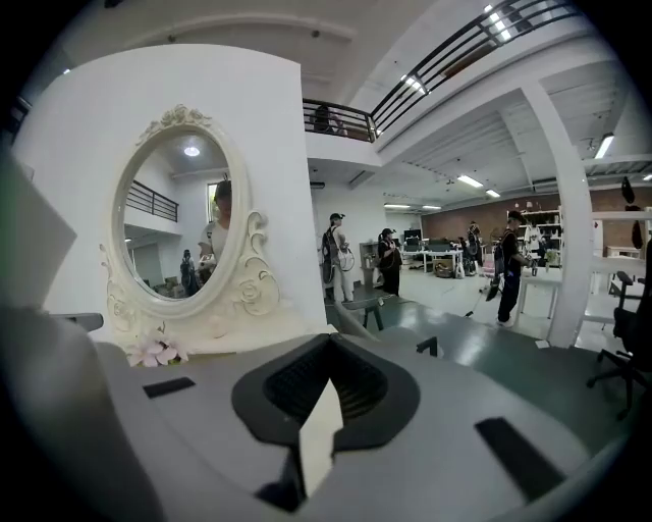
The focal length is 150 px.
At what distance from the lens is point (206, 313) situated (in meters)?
0.351

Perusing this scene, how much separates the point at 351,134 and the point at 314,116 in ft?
2.475

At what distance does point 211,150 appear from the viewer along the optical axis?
355 millimetres

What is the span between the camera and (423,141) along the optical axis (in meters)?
1.568

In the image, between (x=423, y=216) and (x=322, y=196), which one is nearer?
(x=322, y=196)

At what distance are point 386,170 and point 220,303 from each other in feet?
10.166

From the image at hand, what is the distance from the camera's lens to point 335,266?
2.687 m

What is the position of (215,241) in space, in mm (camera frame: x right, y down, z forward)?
(-326, -54, 381)

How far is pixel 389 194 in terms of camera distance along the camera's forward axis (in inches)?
162.39

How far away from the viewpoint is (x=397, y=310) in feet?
7.120

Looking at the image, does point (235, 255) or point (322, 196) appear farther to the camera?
point (322, 196)

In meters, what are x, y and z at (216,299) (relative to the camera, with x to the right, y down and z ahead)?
(-0.309, 0.108, 0.362)

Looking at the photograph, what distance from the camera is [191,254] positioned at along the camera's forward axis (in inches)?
14.23

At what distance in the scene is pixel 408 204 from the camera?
4.283 meters

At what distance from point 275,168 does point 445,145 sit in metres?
2.947

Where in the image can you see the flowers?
(155, 352)

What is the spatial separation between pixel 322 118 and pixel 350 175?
132.6 cm

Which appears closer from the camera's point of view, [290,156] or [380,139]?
[290,156]
